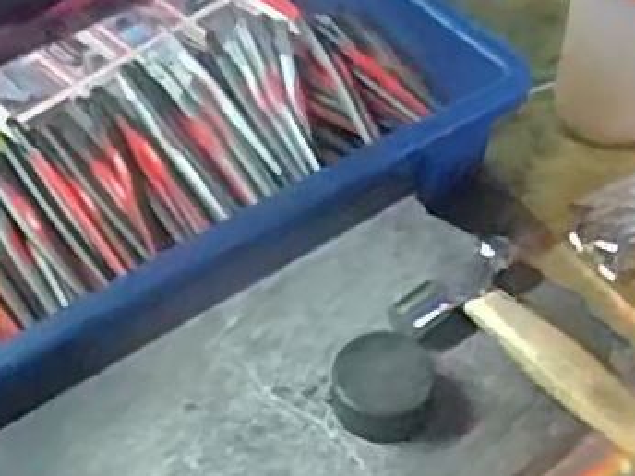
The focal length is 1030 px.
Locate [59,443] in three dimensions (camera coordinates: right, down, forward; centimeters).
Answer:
(-9.6, 7.7, 38.7)

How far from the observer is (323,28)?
0.546m

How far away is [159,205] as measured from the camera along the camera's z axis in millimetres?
472

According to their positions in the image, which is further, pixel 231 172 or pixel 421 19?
pixel 421 19

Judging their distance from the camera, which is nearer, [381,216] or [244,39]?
[381,216]

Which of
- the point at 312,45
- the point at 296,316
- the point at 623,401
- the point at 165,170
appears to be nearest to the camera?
the point at 623,401

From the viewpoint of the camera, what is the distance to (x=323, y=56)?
1.752ft

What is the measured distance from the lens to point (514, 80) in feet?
1.605

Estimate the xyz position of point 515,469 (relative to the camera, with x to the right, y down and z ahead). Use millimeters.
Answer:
(74, 86, 377)

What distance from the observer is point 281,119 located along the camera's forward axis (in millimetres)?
499

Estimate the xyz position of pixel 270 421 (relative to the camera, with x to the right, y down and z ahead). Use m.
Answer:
(-0.018, 0.070, 0.391)

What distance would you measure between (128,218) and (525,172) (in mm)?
223

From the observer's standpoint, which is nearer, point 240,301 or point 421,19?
point 240,301

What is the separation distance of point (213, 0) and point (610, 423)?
1.246 ft

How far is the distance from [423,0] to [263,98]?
0.329 feet

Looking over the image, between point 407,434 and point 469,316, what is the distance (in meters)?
0.057

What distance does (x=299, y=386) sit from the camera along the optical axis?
0.401 metres

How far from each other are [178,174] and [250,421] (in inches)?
5.50

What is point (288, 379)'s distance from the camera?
403mm

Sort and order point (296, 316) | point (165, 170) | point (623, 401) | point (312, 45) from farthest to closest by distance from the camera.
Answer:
point (312, 45) → point (165, 170) → point (296, 316) → point (623, 401)

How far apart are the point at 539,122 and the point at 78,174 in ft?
0.858

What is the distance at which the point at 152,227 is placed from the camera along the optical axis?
0.465 metres

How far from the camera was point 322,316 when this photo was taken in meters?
0.422
